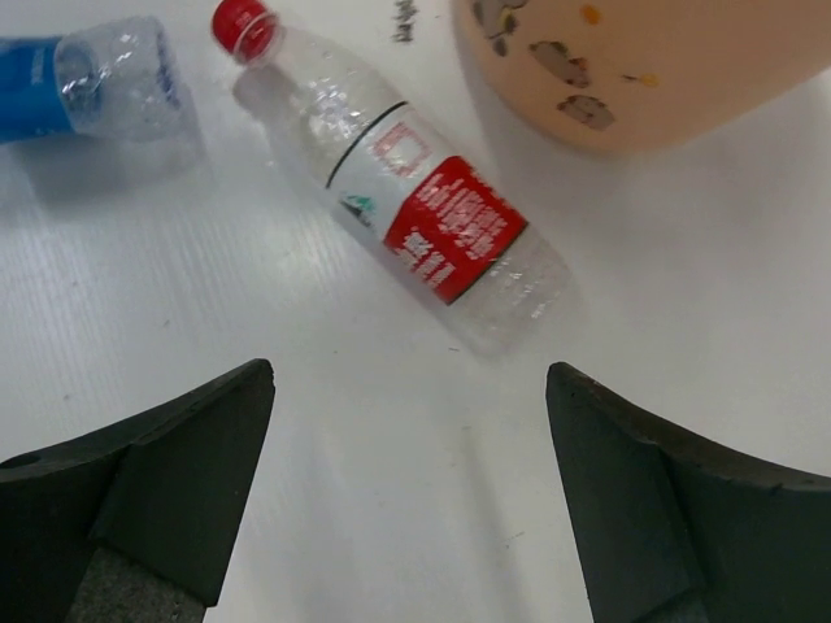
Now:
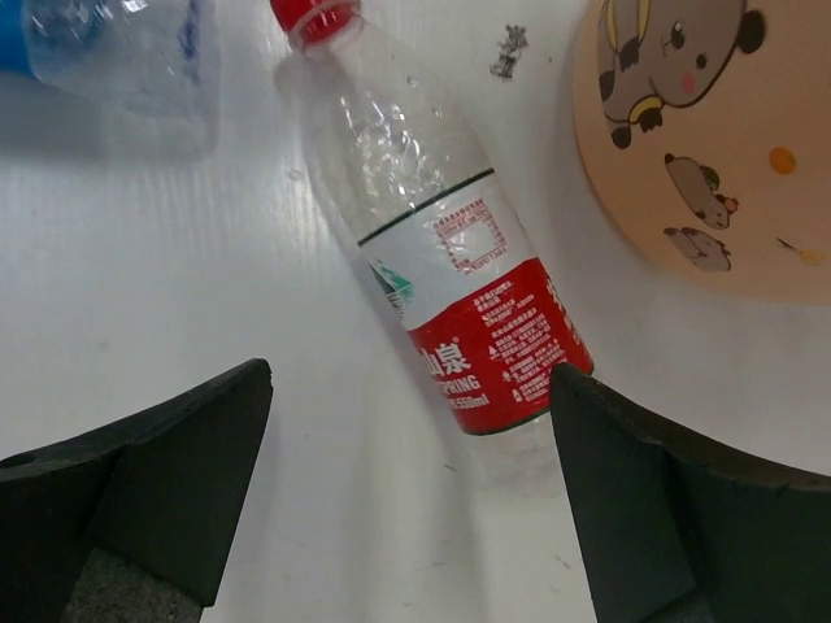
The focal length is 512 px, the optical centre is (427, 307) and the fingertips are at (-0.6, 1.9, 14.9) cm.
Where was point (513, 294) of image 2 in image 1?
[445, 181]
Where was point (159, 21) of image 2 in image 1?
[141, 66]
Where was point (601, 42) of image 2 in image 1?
out of view
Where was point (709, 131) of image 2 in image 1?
[544, 14]
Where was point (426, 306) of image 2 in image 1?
[387, 213]
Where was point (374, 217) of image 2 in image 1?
[329, 160]
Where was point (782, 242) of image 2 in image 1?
[626, 77]
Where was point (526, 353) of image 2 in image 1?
[468, 221]
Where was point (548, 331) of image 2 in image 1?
[481, 202]
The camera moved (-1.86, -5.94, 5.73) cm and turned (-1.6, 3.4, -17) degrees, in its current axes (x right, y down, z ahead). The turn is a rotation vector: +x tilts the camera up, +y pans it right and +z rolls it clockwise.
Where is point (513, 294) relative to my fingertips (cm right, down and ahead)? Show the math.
Same point in image 1: (445, 181)
Lens distortion: small
Corrected for the turn = (445, 181) rotated by (1.6, -3.4, 17) degrees = (453, 173)
Parallax in y = 173 - 294 = -121 px
Pixels from centre = 173 - 307 = -134 px
Depth = (focal length * move down - pixels from centre * move ahead) / parallax = (512 * (-5.94) - (-134) * 5.73) / (-121) = (-3041.28 - (-767.82)) / (-121) = -2273.46 / (-121) = 18.8 cm
Right of the camera = (x - centre x) * depth / focal length = (513 - 427) * 18.8 / 512 = 3.2 cm
Down from the camera = (y - centre y) * depth / focal length = (294 - 307) * 18.8 / 512 = -0.5 cm
From the fingertips = (right, down, depth) - fingertips = (3.2, -0.5, 18.8) - (-0.6, 1.9, 14.9) = (3.8, -2.4, 3.9) cm
Between the fingers? no
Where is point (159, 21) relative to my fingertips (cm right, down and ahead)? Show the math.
Same point in image 1: (141, 66)
Lens distortion: small
Corrected for the turn = (141, 66) rotated by (1.6, -3.4, 17) degrees = (186, -41)
Parallax in y = -41 - 21 = -62 px
Pixels from centre = -41 - 307 = -348 px
Depth = (focal length * move down - pixels from centre * move ahead) / parallax = (512 * (-5.94) - (-348) * 5.73) / (-62) = (-3041.28 - (-1994.04)) / (-62) = -1047.24 / (-62) = 16.9 cm
Right of the camera: about -9.0 cm
Down from the camera: about -9.6 cm
From the fingertips = (right, down, depth) - fingertips = (-9.0, -9.6, 16.9) - (-0.6, 1.9, 14.9) = (-8.4, -11.5, 2.0) cm
Between the fingers? no
